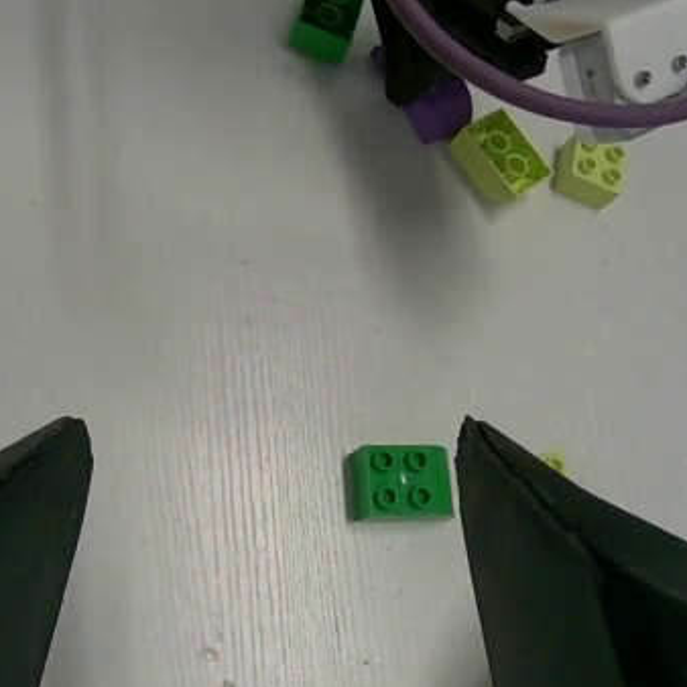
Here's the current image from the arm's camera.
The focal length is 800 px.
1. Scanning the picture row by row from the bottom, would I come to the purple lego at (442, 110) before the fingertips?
No.
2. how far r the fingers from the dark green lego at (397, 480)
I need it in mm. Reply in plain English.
The distance from the fingertips to the dark green lego at (397, 480) is 210 mm.
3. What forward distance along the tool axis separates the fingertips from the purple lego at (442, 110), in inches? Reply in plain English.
Ignoring sideways offset, the purple lego at (442, 110) is ahead of the fingertips along the gripper's axis by 11.4 in.
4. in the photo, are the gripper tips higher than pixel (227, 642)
Yes.
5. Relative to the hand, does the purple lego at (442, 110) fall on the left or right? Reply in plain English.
To grasp the purple lego at (442, 110), the jaws have to slide right.
